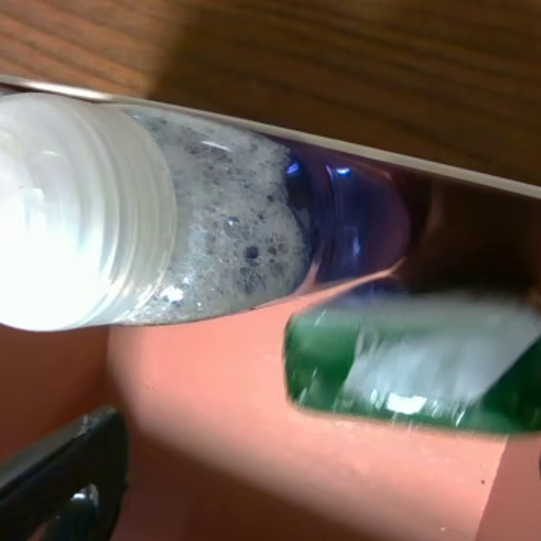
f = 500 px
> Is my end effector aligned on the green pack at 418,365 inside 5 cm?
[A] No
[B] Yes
[B]
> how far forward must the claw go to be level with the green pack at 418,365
0.011 m
